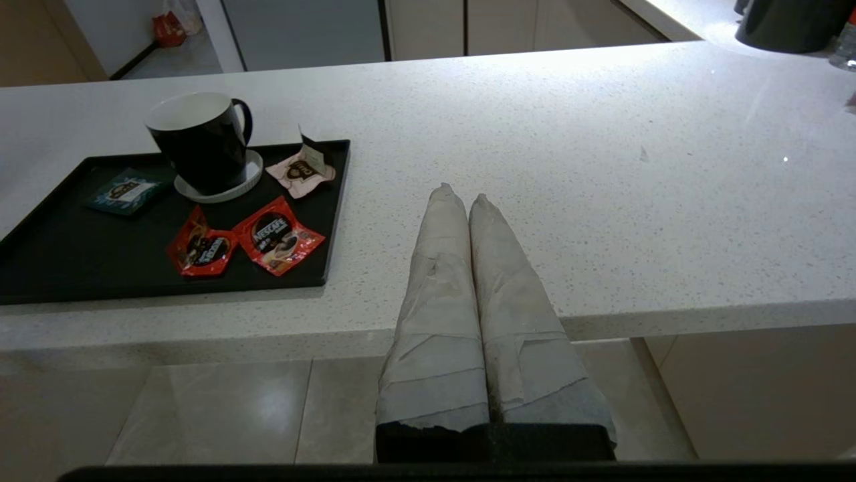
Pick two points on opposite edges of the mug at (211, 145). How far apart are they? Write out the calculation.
Actual size ≈ 10.4 cm
Edges: (186, 94), (232, 186)
Apparent size = √((232 − 186)² + (186 − 94)²) = 103 px
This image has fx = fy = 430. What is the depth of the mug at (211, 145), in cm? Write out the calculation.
Depth = focal length × actual size ÷ apparent size = 430 × 10.4 ÷ 103 = 43.4 cm
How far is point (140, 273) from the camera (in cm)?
39.9
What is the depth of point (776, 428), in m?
0.77
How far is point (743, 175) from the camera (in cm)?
46.7
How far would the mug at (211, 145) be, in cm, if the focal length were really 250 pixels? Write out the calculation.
Depth = focal length × actual size ÷ apparent size = 250 × 10.4 ÷ 103 = 25.2 cm
